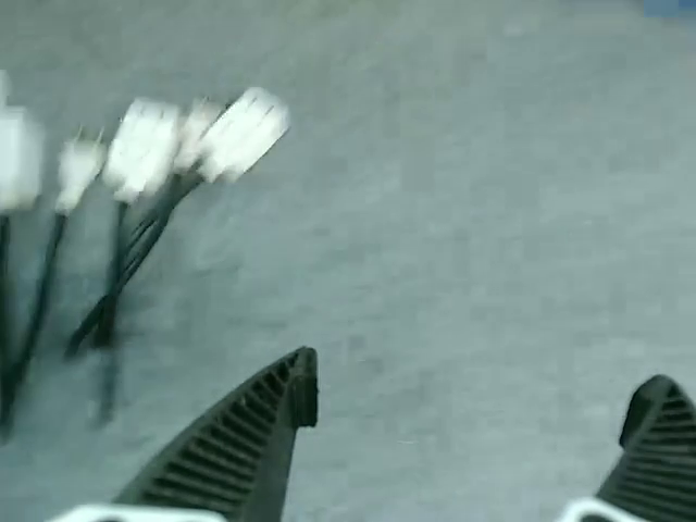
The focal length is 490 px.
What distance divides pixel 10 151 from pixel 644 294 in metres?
0.367

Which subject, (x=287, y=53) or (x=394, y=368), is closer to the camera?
(x=394, y=368)

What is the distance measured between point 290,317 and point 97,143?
0.150 m

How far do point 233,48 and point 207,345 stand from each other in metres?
0.180

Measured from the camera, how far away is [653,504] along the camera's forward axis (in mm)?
75

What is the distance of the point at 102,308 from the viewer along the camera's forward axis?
26.5 centimetres

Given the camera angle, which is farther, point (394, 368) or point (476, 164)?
point (476, 164)

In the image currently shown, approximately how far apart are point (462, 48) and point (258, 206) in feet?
0.543

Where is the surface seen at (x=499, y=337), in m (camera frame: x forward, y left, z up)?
(0.274, -0.078, -0.042)

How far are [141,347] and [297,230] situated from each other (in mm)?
104

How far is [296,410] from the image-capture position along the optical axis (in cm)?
11.0

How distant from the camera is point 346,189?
0.949ft

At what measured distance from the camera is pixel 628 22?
32.2cm

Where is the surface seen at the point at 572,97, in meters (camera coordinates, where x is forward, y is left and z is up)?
(0.313, -0.135, 0.105)

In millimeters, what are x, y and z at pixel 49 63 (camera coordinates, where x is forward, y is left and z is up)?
(291, 184, 118)

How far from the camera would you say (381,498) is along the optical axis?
0.843 ft

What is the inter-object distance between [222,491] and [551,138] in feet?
0.952

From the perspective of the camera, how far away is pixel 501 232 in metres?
0.289

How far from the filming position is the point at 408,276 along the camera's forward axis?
0.910 ft

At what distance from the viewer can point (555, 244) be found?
0.949 feet

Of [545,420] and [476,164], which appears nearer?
[545,420]
